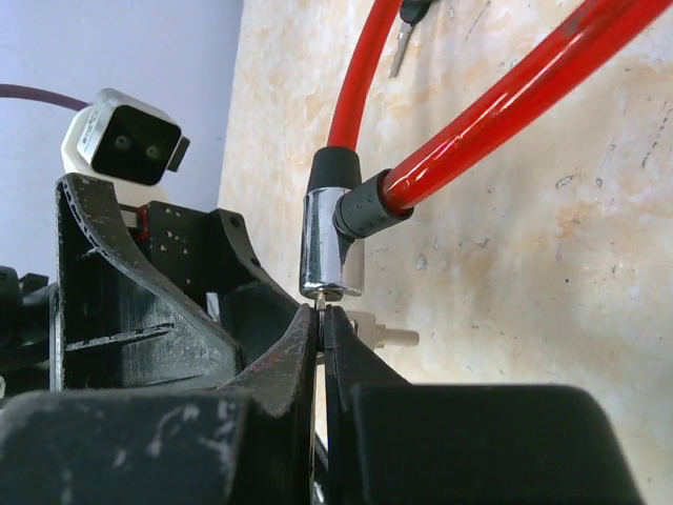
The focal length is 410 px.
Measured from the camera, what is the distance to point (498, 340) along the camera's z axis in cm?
17.4

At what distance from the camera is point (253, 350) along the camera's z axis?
212mm

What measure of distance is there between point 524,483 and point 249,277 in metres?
0.203

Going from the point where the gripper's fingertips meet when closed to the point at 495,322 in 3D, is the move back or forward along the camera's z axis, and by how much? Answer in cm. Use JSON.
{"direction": "forward", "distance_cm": 2.8}

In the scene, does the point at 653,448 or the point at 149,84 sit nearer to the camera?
the point at 653,448

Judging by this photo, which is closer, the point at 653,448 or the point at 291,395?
the point at 291,395

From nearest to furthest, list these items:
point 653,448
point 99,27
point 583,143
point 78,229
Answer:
point 653,448 → point 583,143 → point 78,229 → point 99,27

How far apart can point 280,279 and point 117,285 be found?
0.237 metres

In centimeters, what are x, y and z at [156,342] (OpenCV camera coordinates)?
(-6.9, 3.3, 15.6)

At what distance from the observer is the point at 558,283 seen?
0.152 metres

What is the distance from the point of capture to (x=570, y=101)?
0.152 m

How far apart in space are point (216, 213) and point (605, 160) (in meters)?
0.197

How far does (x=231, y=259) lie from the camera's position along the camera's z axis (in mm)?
232

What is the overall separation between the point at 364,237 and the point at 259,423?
11.7 cm

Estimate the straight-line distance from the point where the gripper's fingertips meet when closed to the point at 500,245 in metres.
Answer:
0.083

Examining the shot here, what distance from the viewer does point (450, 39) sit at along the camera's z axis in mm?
210

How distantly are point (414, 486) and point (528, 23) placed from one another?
194mm

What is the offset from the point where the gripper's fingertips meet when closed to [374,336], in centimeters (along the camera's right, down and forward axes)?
(1.9, 1.2, 1.6)

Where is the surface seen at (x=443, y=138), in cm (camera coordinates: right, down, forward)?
(2.8, -3.1, 10.9)

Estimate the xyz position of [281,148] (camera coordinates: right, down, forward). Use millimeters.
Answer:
(-56, -110, 422)

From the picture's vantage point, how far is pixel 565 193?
0.498ft

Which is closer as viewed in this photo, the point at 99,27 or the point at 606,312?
the point at 606,312

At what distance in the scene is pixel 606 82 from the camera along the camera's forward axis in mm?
141

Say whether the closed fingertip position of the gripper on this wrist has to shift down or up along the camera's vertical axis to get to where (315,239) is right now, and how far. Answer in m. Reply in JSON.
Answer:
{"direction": "up", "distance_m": 0.026}

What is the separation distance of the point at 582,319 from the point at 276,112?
1.237ft

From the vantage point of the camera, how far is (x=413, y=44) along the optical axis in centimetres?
23.6

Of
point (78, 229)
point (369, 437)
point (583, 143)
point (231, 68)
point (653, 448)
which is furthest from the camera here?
point (231, 68)
